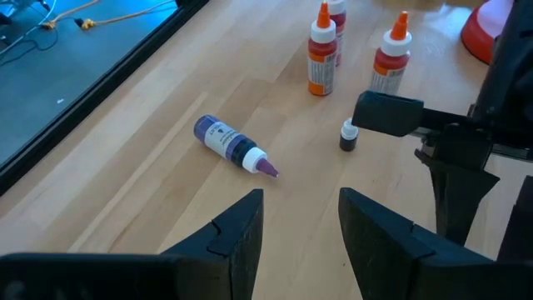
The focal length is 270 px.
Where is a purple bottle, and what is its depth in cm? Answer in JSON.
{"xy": [233, 146], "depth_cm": 30.6}
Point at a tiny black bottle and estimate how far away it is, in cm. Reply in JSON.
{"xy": [347, 136], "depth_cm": 29.7}
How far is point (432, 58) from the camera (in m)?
0.39
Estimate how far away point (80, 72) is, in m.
2.01
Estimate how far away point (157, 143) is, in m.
0.36
